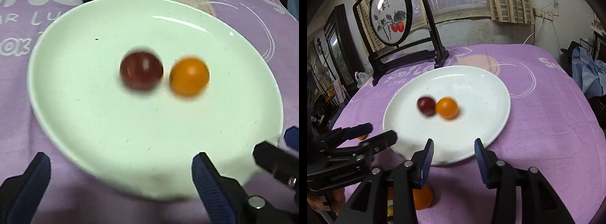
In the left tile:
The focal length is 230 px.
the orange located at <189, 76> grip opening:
39 mm
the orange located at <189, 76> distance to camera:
208 mm
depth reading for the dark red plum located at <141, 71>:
204 mm
